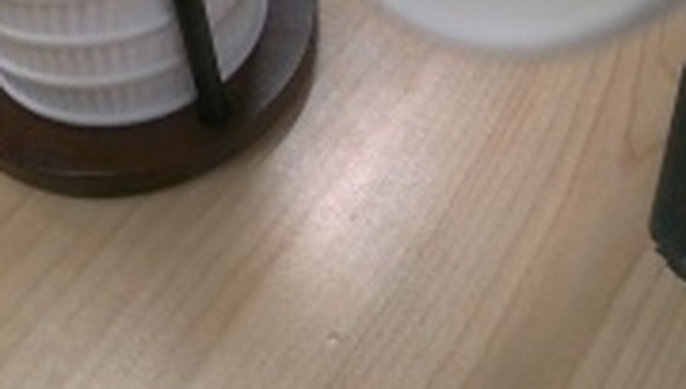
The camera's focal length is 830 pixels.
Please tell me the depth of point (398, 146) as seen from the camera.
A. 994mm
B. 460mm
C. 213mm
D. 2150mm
C.
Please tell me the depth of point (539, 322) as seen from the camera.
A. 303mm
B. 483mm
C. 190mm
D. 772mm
C.
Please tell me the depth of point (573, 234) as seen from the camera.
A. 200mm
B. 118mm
A.
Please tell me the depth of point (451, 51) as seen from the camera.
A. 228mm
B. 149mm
A.
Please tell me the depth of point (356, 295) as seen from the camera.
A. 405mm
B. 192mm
B.
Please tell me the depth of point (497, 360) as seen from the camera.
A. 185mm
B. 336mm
A.
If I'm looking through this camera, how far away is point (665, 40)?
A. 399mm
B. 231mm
B.
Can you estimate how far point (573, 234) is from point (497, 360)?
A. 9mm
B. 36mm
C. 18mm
B.
